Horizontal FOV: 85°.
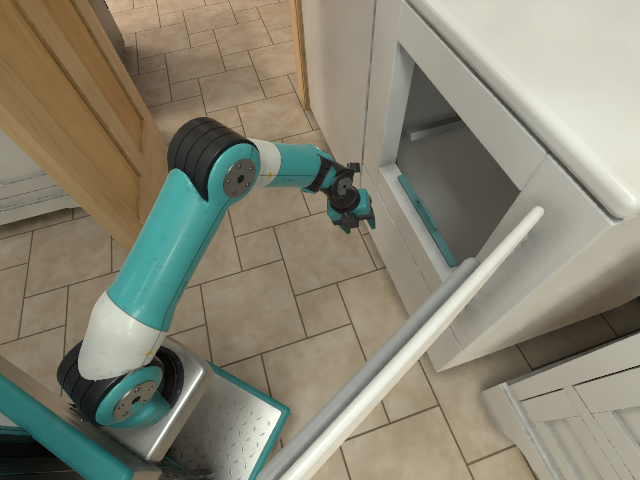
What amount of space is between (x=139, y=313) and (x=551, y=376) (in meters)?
0.82

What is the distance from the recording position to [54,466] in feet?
1.77

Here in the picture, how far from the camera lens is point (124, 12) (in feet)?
8.13

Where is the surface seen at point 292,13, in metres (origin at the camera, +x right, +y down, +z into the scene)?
(-0.117, -0.966, 1.498)

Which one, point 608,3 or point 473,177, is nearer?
point 608,3

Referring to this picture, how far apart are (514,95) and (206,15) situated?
2568 mm

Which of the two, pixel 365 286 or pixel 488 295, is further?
pixel 365 286

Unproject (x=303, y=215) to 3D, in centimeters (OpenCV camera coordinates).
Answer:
(-7.0, -10.4, 149.2)

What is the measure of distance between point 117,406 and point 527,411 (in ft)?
3.04

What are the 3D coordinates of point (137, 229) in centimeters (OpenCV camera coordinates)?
(-60.6, -3.5, 116.6)

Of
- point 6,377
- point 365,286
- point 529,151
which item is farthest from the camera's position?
point 365,286

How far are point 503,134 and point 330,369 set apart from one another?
898 millimetres

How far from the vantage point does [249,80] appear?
6.565ft

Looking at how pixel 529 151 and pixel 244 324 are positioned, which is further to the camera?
pixel 244 324

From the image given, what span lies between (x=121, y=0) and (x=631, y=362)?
3.42 metres

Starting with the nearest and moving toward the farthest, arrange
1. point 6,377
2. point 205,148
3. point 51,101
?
1. point 205,148
2. point 6,377
3. point 51,101

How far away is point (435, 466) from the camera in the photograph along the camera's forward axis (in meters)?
1.01

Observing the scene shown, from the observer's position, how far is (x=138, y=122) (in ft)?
4.72

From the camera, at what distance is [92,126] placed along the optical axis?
3.428ft

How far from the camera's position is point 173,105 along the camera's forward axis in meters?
1.92

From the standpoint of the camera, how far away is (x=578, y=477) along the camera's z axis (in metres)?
0.78

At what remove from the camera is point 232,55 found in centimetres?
213.9

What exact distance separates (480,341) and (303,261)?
718 millimetres
